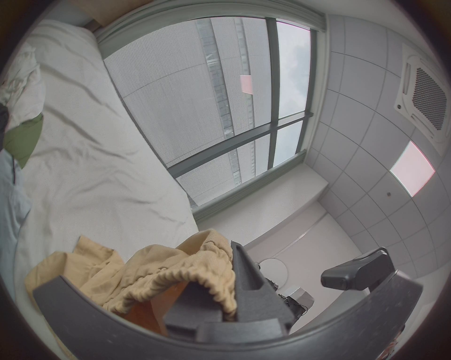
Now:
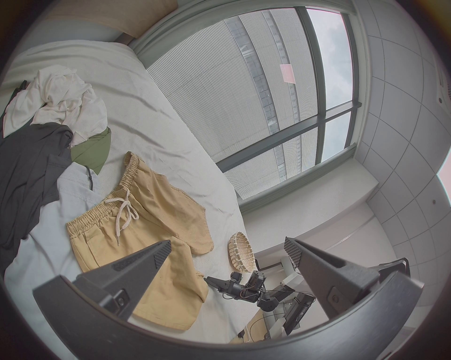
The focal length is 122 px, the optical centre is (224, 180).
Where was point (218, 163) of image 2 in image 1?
[169, 168]
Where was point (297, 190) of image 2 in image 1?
[251, 195]
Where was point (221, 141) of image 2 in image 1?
[173, 144]
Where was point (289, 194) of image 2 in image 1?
[244, 198]
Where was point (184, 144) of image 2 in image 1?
[128, 143]
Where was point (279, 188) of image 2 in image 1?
[234, 193]
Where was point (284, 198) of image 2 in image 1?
[239, 203]
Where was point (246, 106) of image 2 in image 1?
[201, 110]
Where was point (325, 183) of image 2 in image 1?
[277, 186]
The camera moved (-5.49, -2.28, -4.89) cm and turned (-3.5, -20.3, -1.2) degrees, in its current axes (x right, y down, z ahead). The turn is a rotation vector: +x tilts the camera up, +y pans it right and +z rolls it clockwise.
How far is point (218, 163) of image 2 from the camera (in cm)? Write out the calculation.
In image 1: (169, 168)
Lens distortion: small
Corrected for the turn = (169, 168) rotated by (3.5, 20.3, 1.2) degrees = (216, 161)
Parallax in x = 216 − 218 = -2 px, too small to triangulate
Depth ≈ 163.8 cm
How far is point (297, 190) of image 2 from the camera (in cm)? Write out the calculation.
In image 1: (251, 195)
Lens distortion: too large to triangulate
Depth ≈ 207.3 cm
